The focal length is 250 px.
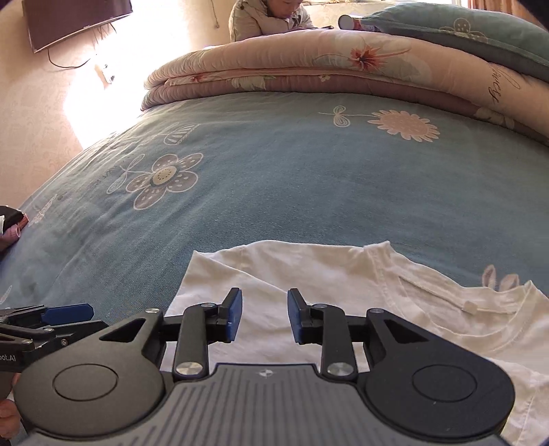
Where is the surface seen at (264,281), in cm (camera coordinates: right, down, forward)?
(-0.1, 4.3, 23.5)

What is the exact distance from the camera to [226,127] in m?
0.528

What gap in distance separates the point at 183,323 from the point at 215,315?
0.017 m

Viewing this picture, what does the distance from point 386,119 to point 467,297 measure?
1.306ft

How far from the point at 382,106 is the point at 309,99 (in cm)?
19.5

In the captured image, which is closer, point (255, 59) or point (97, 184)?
point (97, 184)

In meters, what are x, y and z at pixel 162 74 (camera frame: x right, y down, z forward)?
(-0.447, -0.696, 0.883)

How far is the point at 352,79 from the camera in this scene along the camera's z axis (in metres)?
0.550

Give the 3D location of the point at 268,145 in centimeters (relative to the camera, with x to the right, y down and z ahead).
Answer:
(0.5, -15.6, 42.7)

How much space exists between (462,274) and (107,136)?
112.7 cm

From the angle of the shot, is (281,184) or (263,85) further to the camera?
(263,85)

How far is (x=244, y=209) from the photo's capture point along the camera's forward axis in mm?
317

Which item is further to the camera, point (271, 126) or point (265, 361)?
point (271, 126)

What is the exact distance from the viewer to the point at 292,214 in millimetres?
295

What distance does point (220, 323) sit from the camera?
0.308ft

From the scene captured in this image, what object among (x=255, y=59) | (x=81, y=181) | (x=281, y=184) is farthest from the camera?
(x=255, y=59)

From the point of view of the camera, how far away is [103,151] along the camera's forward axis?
68.9cm

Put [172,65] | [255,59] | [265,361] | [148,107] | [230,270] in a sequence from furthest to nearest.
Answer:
1. [148,107]
2. [172,65]
3. [255,59]
4. [230,270]
5. [265,361]

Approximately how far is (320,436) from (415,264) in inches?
8.65

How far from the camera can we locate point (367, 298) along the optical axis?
206mm

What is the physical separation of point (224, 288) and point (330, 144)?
291 millimetres

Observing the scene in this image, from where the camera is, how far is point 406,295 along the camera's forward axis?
0.198 metres

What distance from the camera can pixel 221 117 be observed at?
59.6 centimetres
